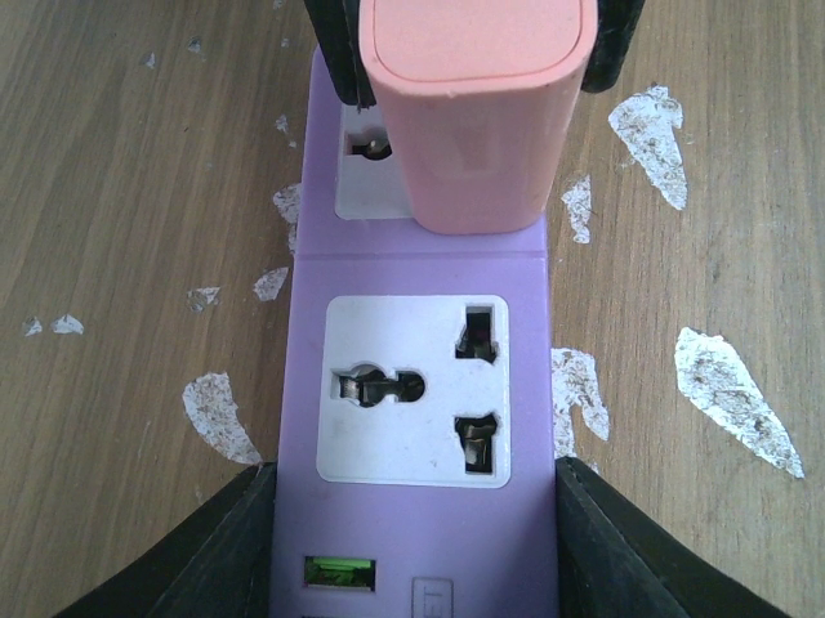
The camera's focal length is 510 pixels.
**Which is nearer in depth, the pink plug at pixel (x=477, y=77) or the purple power strip at pixel (x=459, y=552)?
a. the pink plug
b. the purple power strip**
a

**What's the actual width across the socket at pixel (x=414, y=408)?
a. 0.016 m
b. 0.033 m**
b

**Tell me the distance between the camera and the socket at pixel (x=414, y=408).
a. 0.029 m
b. 0.088 m
c. 0.050 m
d. 0.155 m**
b

